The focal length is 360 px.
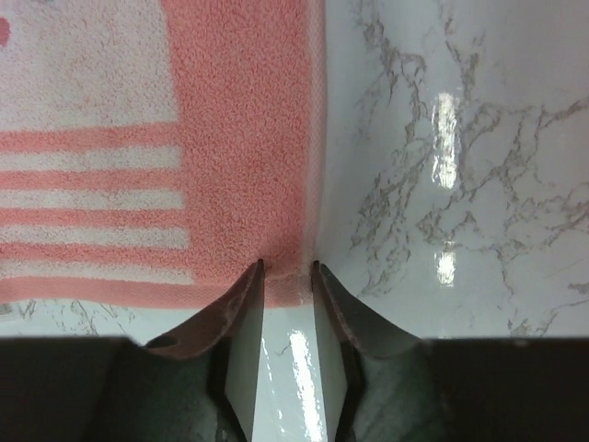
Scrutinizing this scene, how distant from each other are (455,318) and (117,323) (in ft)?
0.539

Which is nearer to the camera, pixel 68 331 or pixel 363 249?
pixel 363 249

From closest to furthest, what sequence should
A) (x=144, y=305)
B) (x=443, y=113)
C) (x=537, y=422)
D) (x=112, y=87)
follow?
(x=537, y=422), (x=443, y=113), (x=112, y=87), (x=144, y=305)

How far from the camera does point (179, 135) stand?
0.467 feet

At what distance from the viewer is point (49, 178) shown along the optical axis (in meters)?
0.162

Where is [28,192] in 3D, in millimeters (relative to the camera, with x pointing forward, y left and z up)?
(168, 125, 14)

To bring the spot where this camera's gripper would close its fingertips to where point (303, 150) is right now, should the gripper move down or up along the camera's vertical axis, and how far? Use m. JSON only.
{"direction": "up", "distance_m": 0.047}

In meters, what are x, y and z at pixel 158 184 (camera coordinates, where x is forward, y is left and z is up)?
(0.152, 0.057, 0.016)

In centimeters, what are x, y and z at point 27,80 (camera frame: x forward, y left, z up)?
(14.7, 11.0, 5.8)

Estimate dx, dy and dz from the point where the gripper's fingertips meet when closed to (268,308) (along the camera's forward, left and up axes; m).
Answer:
(0.014, 0.009, -0.018)

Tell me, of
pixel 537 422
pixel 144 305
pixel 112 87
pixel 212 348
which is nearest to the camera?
pixel 537 422

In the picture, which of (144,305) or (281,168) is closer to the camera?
(281,168)

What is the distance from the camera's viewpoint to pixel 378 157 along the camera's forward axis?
0.129 meters

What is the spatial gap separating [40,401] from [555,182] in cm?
14.5

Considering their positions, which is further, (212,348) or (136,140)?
(136,140)

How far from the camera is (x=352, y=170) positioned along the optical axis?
5.23 inches

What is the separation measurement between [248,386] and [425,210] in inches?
3.40

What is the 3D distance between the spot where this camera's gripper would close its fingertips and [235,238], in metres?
0.026

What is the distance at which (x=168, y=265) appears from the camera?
0.166 metres

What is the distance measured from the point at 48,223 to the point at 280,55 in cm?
13.7

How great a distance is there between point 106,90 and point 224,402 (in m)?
0.130

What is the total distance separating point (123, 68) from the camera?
13.6 centimetres

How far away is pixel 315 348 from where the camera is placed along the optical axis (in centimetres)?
16.7

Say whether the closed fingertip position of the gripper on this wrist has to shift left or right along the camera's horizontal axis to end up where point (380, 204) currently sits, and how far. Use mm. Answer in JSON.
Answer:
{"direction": "right", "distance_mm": 35}

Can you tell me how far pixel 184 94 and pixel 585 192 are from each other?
0.476 feet

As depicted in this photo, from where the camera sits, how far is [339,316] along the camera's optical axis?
0.090 meters

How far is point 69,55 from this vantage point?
13.9 cm
